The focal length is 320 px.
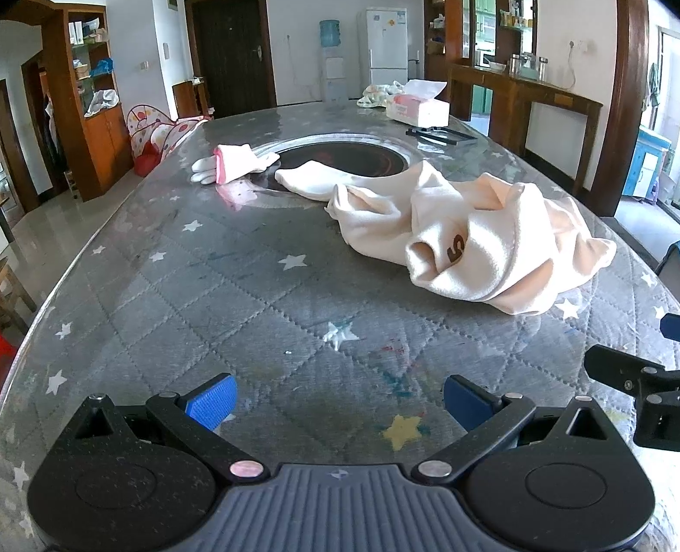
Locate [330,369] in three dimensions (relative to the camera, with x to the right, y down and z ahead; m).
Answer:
(-0.005, 0.056, 0.186)

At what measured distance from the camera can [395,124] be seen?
0.636m

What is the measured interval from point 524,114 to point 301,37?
2935mm

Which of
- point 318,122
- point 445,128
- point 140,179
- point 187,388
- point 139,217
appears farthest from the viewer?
point 140,179

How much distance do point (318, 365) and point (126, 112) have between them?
3975 millimetres

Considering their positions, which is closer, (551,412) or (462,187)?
(551,412)

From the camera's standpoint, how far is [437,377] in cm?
17.7

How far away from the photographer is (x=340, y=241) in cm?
29.0

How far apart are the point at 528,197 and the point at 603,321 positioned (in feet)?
0.416

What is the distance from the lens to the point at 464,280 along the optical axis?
19.5 cm

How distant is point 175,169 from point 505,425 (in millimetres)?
629

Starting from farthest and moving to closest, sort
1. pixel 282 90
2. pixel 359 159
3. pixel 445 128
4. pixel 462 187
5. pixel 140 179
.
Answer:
pixel 282 90 → pixel 140 179 → pixel 445 128 → pixel 359 159 → pixel 462 187

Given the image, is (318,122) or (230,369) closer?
(230,369)

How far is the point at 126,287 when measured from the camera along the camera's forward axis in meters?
0.262

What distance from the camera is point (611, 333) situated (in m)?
0.186

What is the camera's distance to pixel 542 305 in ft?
0.615

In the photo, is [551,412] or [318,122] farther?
[318,122]

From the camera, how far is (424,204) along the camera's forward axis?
245 millimetres

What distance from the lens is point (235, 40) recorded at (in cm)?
326.0

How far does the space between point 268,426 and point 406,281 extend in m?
0.147

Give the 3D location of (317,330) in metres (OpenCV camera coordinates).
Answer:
(-0.015, 0.036, 0.210)

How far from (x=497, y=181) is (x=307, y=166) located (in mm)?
254

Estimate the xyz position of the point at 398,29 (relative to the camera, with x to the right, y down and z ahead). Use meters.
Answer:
(0.689, -2.989, 2.990)
